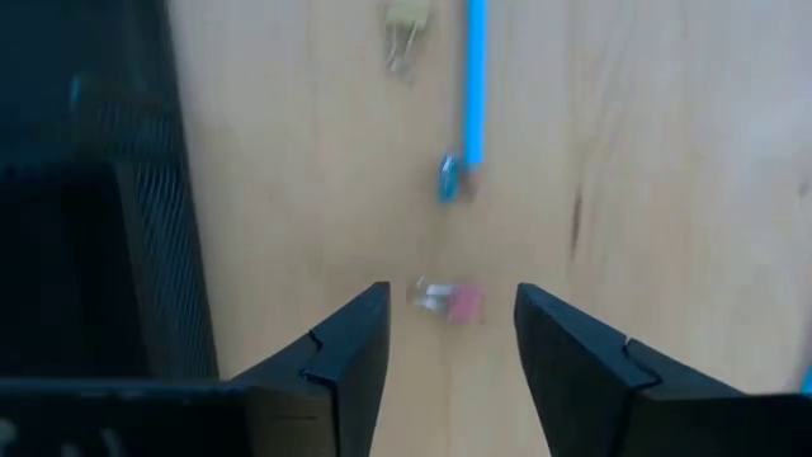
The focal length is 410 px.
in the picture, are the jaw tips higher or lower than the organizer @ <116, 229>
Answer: lower
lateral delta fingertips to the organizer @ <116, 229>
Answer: 99 mm to the left
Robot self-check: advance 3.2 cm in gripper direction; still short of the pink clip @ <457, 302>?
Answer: yes
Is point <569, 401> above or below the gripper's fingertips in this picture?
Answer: below
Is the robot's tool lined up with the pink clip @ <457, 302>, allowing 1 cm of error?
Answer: no
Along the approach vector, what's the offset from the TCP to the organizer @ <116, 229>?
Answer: approx. 20 mm
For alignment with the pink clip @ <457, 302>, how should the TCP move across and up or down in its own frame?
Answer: 8 mm to the right, then 25 mm down
